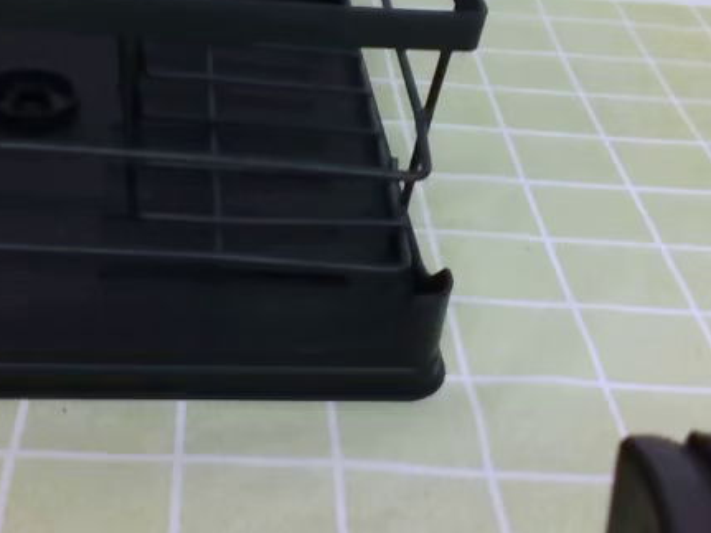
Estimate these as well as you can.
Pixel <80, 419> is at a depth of 291 mm.
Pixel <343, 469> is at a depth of 296 mm.
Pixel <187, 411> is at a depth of 301 mm.
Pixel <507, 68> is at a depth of 498 mm.
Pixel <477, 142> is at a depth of 443 mm.
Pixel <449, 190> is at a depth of 413 mm.
